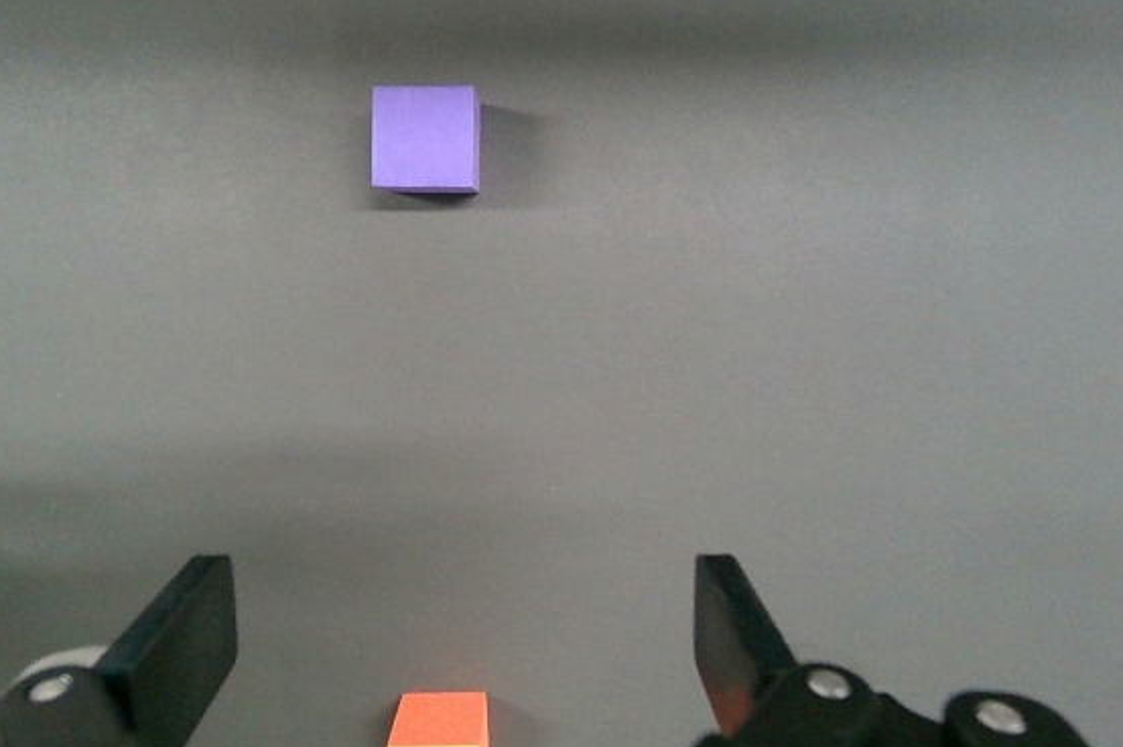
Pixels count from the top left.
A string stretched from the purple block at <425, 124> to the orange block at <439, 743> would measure 385 millimetres.
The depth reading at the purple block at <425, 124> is 461 millimetres.
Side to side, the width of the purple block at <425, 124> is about 62 millimetres.
